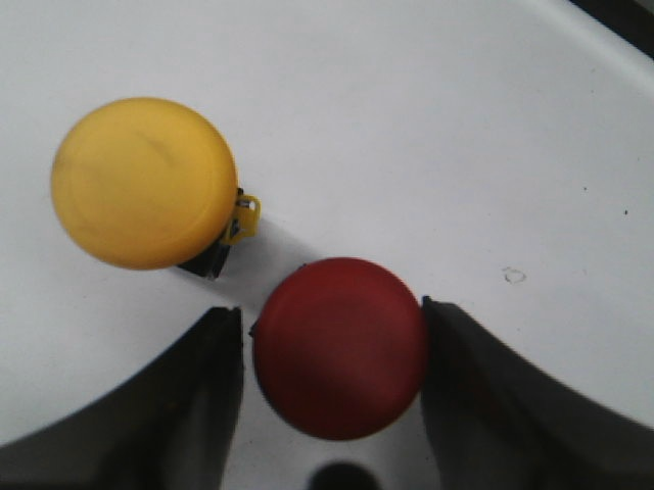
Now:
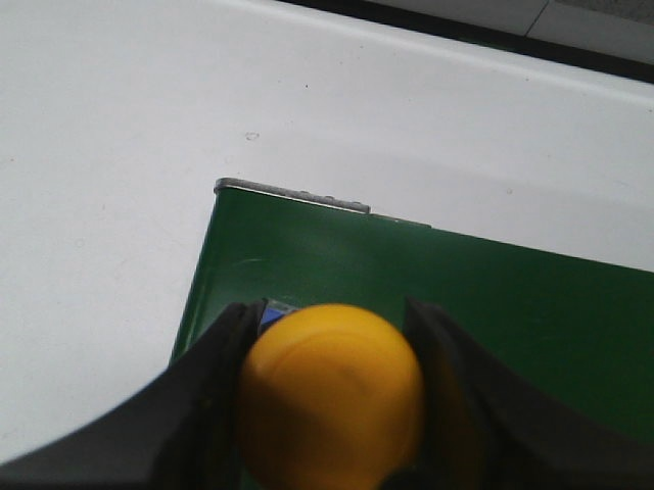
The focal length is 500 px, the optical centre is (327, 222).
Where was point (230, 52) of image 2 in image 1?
[520, 104]
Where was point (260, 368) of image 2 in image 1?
moved
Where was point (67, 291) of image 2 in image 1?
hidden
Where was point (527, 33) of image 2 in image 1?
out of view
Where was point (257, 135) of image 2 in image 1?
[521, 275]
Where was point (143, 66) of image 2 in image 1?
[376, 81]
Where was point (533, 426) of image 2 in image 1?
on the gripper
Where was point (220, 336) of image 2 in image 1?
on the gripper
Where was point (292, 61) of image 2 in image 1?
[613, 157]
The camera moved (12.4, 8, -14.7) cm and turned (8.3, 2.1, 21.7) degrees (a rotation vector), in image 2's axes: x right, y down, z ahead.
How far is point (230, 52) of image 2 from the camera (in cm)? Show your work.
Same point in image 1: (520, 104)
Lens distortion: small
Corrected for the turn = (520, 104) rotated by (-8.3, -2.1, -21.7) degrees = (453, 121)
Disparity in x = 453 - 230 = 223 px
Pixels from centre = 453 - 327 = 126 px
Depth = (focal length · move right - pixels from centre · move ahead) / disparity = (500 · 12.4 - 126 · (-14.7)) / 223 = (6200 - (-1852.2)) / 223 = 8052.2 / 223 = 36.1 cm
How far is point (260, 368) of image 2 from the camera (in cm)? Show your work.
Same point in image 1: it moved, so can't triangulate
Estimated depth ≈ 10.0 cm
